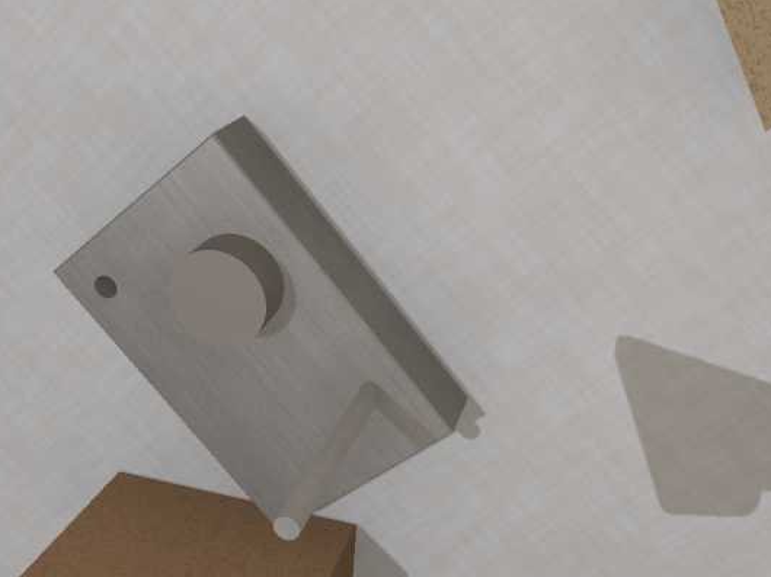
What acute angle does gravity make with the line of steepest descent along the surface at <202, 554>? 0°
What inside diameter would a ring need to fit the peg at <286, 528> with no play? 0.2 inches
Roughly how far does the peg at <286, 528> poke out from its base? 2.3 inches
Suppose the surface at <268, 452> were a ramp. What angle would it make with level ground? 0°
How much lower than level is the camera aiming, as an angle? 62°
